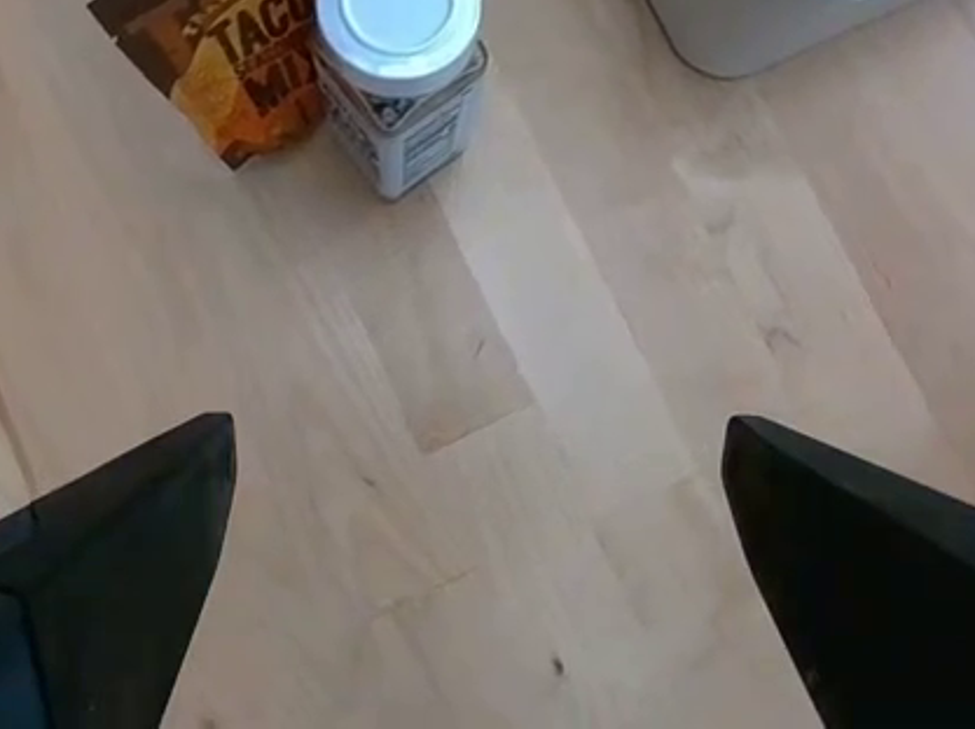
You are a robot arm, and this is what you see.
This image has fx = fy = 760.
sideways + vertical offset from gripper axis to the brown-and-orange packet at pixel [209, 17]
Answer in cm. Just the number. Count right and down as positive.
[-6.7, -5.9]
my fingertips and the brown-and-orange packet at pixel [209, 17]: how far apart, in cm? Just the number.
16.0
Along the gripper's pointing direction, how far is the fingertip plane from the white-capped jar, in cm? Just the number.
11.5
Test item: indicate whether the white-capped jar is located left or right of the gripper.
left
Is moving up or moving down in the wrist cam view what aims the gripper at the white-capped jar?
up
